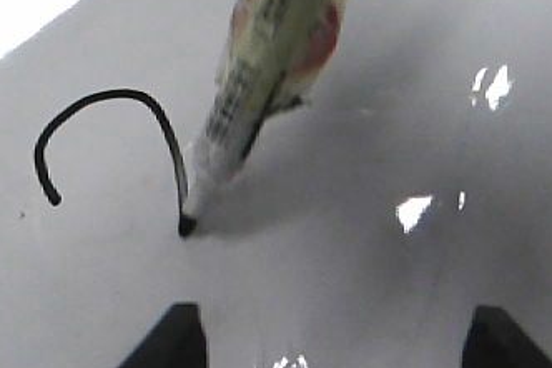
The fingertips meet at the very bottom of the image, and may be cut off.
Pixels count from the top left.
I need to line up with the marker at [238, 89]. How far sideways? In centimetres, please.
left: 2.3cm
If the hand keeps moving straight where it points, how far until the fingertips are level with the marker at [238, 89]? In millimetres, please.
104mm
